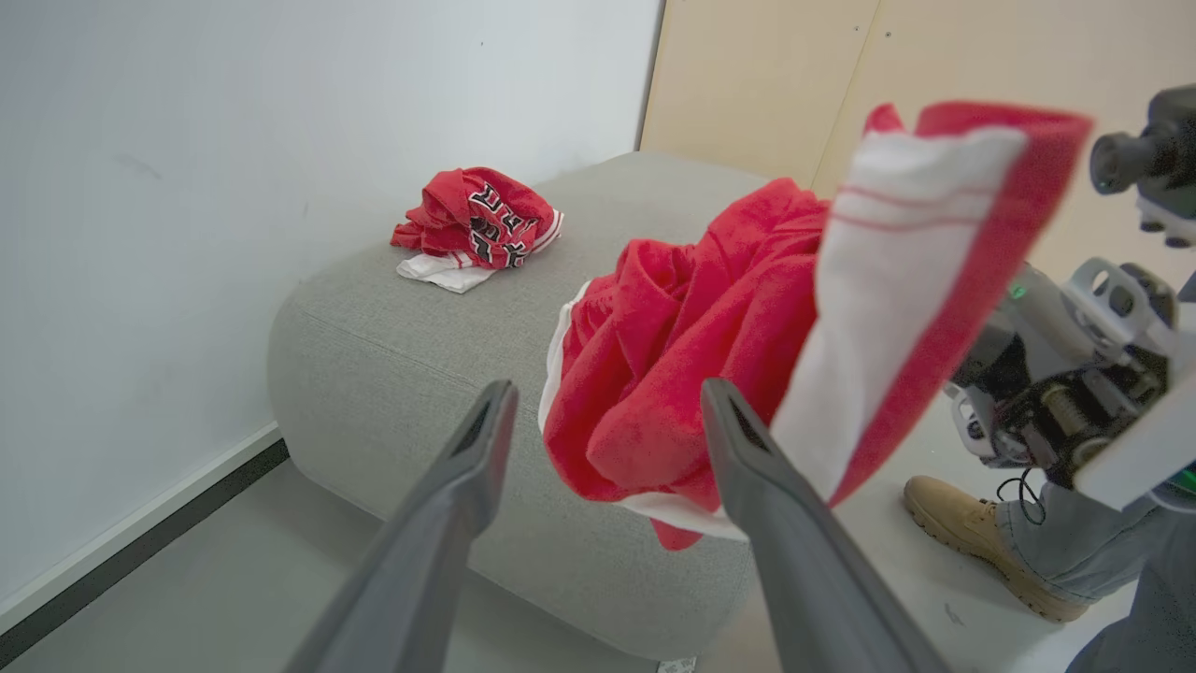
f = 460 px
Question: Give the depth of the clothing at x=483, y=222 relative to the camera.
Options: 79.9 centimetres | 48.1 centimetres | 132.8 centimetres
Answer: 48.1 centimetres

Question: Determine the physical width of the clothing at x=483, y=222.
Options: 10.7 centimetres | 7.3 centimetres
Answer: 10.7 centimetres

